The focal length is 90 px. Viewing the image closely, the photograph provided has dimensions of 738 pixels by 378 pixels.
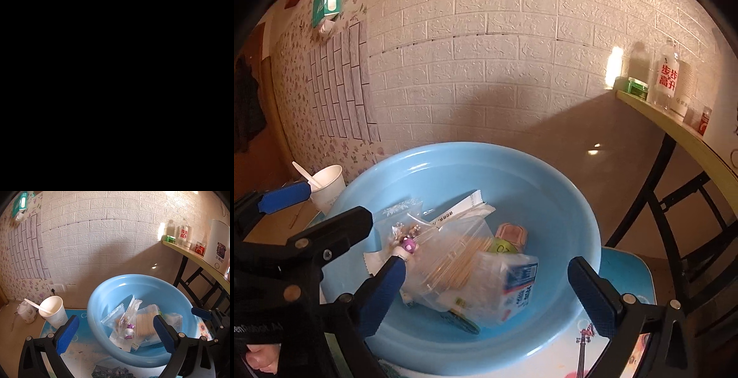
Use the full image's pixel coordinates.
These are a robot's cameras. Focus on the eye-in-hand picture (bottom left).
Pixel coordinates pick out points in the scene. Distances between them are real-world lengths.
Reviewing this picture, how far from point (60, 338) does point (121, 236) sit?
585 mm

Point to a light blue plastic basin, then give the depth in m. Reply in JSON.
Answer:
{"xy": [101, 295], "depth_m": 0.214}

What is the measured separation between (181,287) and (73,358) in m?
0.960

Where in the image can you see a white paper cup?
(54,310)

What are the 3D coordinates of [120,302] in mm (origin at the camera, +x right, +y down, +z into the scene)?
(16, 58, 279)

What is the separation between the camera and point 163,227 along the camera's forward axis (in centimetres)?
46.6

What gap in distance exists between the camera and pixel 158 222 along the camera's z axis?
0.452 meters

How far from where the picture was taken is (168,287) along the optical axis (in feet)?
0.803

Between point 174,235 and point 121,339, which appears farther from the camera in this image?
point 174,235

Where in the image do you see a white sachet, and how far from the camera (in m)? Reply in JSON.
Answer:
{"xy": [134, 304], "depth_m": 0.269}

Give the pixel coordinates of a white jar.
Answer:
(26, 313)

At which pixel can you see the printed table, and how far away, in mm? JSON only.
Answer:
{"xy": [80, 352], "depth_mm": 163}

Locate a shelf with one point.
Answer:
(190,252)

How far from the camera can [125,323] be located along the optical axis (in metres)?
0.183

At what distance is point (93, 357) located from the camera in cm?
15.5

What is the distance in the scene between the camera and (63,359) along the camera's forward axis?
13.6 centimetres

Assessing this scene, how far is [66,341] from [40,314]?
15.2 cm

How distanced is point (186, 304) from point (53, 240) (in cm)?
78.5

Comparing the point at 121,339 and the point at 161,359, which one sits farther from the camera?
the point at 121,339

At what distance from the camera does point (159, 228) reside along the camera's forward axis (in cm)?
47.5

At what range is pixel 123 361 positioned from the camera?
0.289ft

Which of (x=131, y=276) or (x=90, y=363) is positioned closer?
(x=90, y=363)

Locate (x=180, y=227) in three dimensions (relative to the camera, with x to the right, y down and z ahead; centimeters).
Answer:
(42.3, -38.3, 39.8)
